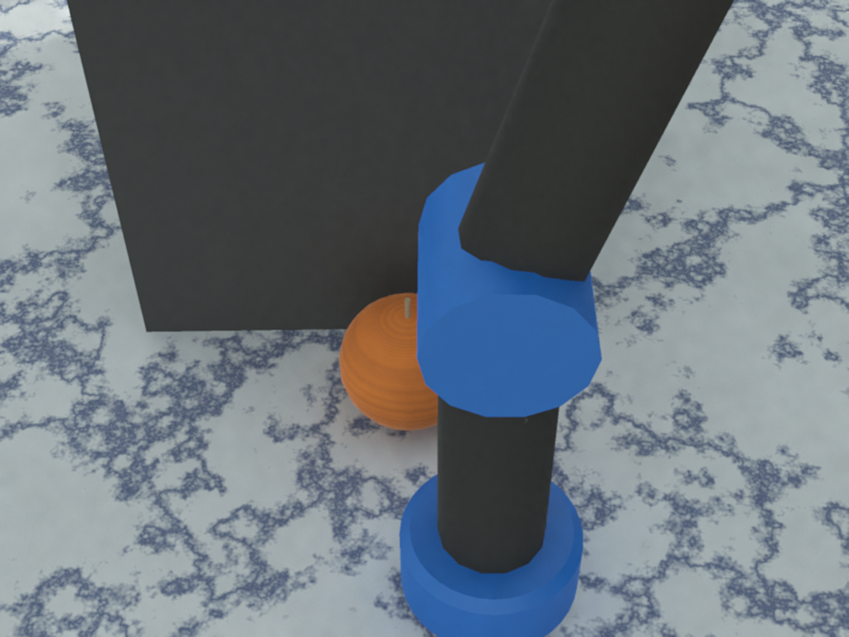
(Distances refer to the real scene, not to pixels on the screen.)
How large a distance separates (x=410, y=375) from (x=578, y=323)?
17.2cm

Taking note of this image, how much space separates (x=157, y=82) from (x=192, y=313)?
13.2 centimetres

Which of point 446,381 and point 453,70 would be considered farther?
point 453,70

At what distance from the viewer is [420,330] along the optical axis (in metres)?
0.36

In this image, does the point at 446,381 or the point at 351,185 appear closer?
the point at 446,381

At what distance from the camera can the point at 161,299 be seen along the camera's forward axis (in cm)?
58.3

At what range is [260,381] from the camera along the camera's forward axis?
1.890 feet

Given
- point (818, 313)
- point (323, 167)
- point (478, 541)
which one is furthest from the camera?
point (818, 313)

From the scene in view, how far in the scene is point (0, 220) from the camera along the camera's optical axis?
25.82 inches

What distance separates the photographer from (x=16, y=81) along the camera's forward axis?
74.3 centimetres

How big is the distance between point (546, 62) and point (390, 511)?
25.9cm

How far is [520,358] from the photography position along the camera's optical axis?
14.33 inches

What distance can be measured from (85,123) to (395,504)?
0.32 m

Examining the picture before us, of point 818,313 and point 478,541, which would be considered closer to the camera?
point 478,541

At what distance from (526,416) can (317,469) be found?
0.542 ft

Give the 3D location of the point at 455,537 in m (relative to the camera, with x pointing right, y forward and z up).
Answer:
(0.011, 0.455, -0.080)

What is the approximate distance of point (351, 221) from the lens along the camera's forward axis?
1.802 ft

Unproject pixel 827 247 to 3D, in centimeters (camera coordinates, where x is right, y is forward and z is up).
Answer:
(20.7, 63.7, 3.6)

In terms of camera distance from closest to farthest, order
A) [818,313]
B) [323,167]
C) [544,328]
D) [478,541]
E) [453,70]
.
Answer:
[544,328] → [478,541] → [453,70] → [323,167] → [818,313]

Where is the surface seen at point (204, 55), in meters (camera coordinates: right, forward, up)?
(-0.086, 0.486, 0.103)

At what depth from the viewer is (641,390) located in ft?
1.87

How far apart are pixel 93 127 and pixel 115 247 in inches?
4.19

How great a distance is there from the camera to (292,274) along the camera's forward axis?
1.877 feet
